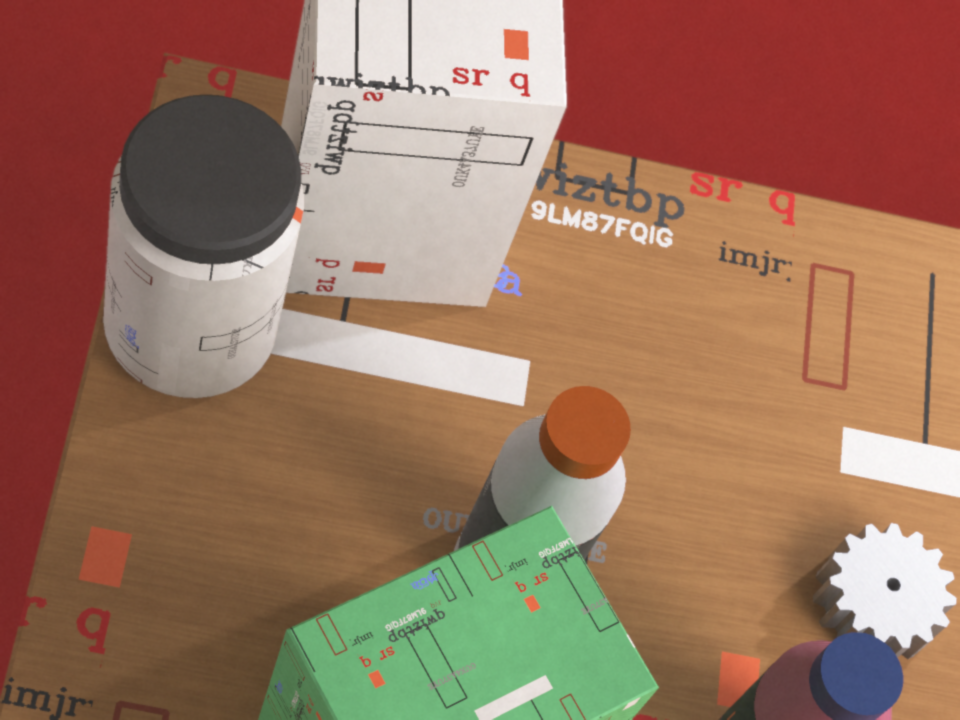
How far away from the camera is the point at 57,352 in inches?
63.47

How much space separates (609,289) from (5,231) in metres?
0.84

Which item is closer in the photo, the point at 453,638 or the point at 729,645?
the point at 453,638

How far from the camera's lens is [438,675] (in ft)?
2.18

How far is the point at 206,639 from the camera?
82.4 cm

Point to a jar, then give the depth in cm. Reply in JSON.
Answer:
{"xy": [200, 244], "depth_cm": 75.6}

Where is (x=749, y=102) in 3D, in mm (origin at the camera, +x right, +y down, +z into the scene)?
(233, -222, 1834)

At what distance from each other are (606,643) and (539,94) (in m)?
0.21

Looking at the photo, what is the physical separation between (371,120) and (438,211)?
71mm

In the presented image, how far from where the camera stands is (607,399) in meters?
0.74

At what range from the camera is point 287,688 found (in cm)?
69.1

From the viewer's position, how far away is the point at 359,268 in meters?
0.88

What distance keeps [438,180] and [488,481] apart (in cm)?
11.9

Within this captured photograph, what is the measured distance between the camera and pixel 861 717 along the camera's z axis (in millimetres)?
734

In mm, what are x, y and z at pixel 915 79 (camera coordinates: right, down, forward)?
(385, -248, 1878)

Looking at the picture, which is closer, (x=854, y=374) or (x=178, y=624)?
(x=178, y=624)

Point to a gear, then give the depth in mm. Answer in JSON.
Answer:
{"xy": [885, 589], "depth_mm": 862}

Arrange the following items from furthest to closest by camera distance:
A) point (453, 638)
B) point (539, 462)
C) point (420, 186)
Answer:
point (420, 186) → point (539, 462) → point (453, 638)

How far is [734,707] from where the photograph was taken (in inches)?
31.88
